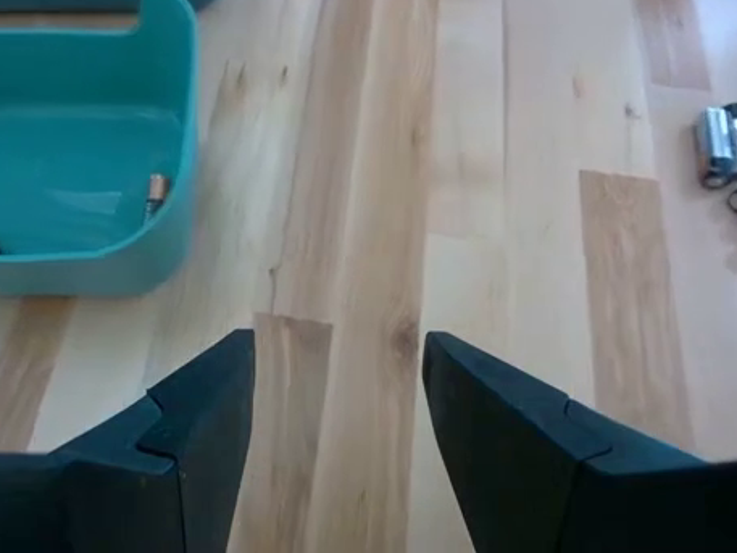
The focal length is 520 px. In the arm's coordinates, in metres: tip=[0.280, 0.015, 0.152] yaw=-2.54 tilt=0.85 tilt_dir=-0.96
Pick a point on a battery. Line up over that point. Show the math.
Battery: pixel (716, 160)
Where the gripper would land: (324, 463)
Gap right in the image ≈ 0.226 m
Gap up in the image ≈ 0.159 m
Image right, in the arm's axes = (cos(yaw), sin(yaw)) = (cos(-2.54), sin(-2.54)) = (-0.824, -0.566)
Image up, in the arm's axes = (-sin(yaw), cos(yaw)) = (0.566, -0.824)
Move = gap right * image right + gap up * image up = 0.226 * (-0.824, -0.566) + 0.159 * (0.566, -0.824) = (-0.096, -0.259) m
Goal = tip + move = (0.280, 0.015) + (-0.096, -0.259) = (0.184, -0.244) m
Length of the move = sqrt((-0.096)^2 + (-0.259)^2) = 0.276 m
Lined up before the move (within 0.02 m)? 0.276 >= 0.02, so no
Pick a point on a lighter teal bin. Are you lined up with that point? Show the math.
Lighter teal bin: pixel (24, 123)
Where the gripper would land: (324, 463)
Gap right in the image ≈ -0.169 m
Gap up in the image ≈ 0.181 m
Image right, in the arm's axes = (cos(yaw), sin(yaw)) = (cos(-2.54), sin(-2.54)) = (-0.824, -0.566)
Image up, in the arm's axes = (-sin(yaw), cos(yaw)) = (0.566, -0.824)
Move = gap right * image right + gap up * image up = -0.169 * (-0.824, -0.566) + 0.181 * (0.566, -0.824) = (0.242, -0.053) m
Goal = tip + move = (0.280, 0.015) + (0.242, -0.053) = (0.522, -0.038) m
Length of the move = sqrt(0.242^2 + (-0.053)^2) = 0.248 m
Lined up (within 0.02 m)? 0.248 >= 0.02, so no
